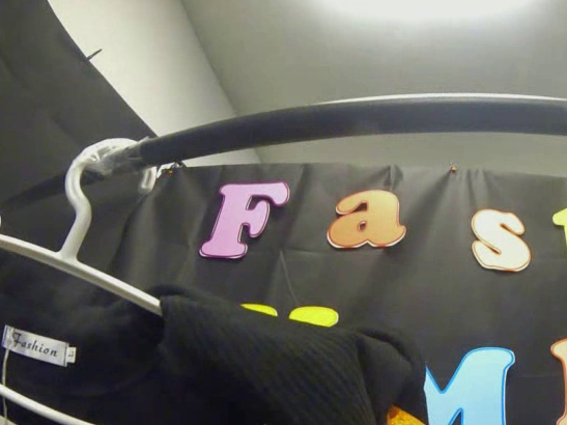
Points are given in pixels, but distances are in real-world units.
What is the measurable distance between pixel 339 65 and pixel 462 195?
144.9cm

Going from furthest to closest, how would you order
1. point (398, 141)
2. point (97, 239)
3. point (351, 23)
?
point (398, 141) → point (351, 23) → point (97, 239)

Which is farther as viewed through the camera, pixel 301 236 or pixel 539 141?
pixel 539 141

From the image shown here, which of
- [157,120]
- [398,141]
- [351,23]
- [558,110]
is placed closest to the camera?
[558,110]

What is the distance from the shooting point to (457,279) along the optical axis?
2.429ft

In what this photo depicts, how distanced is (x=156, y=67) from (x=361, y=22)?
4.185 feet

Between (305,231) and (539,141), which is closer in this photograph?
(305,231)

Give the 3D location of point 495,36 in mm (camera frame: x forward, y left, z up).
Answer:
(1361, -1071, 1218)

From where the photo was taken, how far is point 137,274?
96.4 centimetres

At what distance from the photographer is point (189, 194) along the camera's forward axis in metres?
1.221

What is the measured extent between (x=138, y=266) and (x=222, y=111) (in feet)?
5.977

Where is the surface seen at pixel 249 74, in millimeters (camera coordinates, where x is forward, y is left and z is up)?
(2196, 302, 1119)

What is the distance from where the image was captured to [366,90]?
2.081m

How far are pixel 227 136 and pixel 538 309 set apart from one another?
0.832 meters

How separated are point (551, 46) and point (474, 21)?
0.492 meters

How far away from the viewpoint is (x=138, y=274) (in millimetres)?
964

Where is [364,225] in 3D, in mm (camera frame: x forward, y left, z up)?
(963, -238, -42)

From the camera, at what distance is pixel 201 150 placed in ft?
0.515

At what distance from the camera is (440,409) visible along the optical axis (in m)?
0.522

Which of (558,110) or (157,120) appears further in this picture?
(157,120)

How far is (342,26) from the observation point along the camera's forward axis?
1.671 metres

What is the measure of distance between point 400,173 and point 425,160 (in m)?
1.439

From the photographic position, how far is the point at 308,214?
1.050 meters
